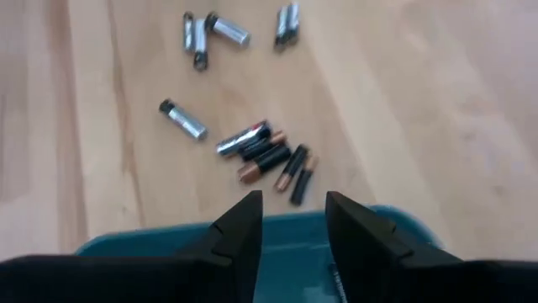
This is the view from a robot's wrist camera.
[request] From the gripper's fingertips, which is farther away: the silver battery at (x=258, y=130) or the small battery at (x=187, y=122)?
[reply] small battery
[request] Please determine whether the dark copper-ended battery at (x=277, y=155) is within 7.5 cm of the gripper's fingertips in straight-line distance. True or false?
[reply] False.
